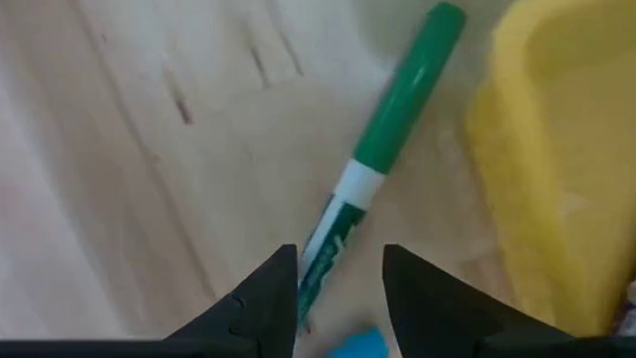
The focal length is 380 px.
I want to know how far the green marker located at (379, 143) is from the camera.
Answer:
~10.9 centimetres
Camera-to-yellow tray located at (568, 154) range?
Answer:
~11.2 centimetres
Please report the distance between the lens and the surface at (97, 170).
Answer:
~11.8 centimetres
